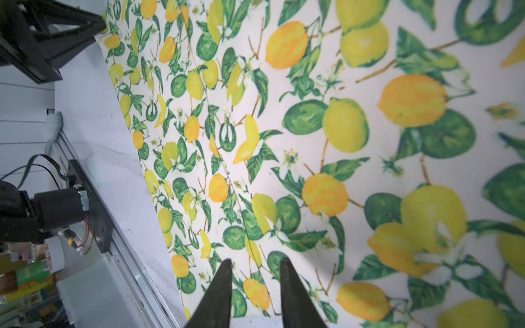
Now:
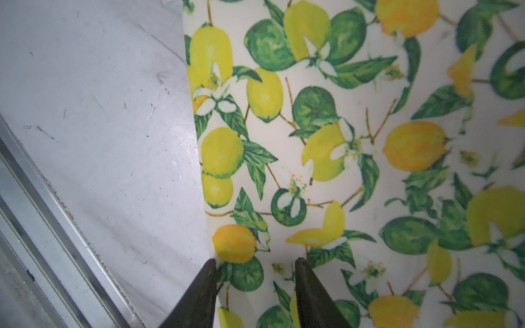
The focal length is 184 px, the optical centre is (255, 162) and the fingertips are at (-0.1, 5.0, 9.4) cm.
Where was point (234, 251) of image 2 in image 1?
[181, 269]
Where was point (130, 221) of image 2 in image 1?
[160, 264]
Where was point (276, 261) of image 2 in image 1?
[200, 272]
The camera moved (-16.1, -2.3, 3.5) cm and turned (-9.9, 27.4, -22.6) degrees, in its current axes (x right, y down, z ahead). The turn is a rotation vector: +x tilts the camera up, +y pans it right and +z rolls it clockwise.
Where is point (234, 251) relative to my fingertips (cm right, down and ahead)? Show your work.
Same point in image 1: (181, 269)
Lens distortion: small
Without the rotation = (181, 269) rotated by (9.9, -27.4, 22.6) degrees = (6, 199)
Parallax in x = 6 - 234 = -228 px
Pixels from centre = 6 - 255 = -249 px
Depth = (focal length * move right - pixels from centre * move ahead) / parallax = (184 * (-16.1) - (-249) * 3.5) / (-228) = (-2962.4 - (-871.5)) / (-228) = -2090.9 / (-228) = 9.2 cm
Right of the camera ~ -1.1 cm
Down from the camera ~ 4.2 cm
From the fingertips = (right, down, depth) - fingertips = (-1.1, 4.2, 9.2) - (-0.1, 5.0, 9.4) = (-1.0, -0.8, -0.2) cm
Between the fingers? yes
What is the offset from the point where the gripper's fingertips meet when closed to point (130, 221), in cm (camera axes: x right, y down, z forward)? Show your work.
Same point in image 1: (160, 264)
Lens distortion: small
Without the rotation = (160, 264) rotated by (9.9, -27.4, 22.6) degrees = (-37, 185)
Parallax in x = -37 - 130 = -167 px
Pixels from centre = -37 - 255 = -292 px
Depth = (focal length * move right - pixels from centre * move ahead) / parallax = (184 * (-16.1) - (-292) * 3.5) / (-167) = (-2962.4 - (-1022)) / (-167) = -1940.4 / (-167) = 11.6 cm
Right of the camera ~ -7.9 cm
Down from the camera ~ 3.5 cm
From the fingertips = (right, down, depth) - fingertips = (-7.9, 3.5, 11.6) - (-0.1, 5.0, 9.4) = (-7.8, -1.5, 2.2) cm
Between the fingers? no
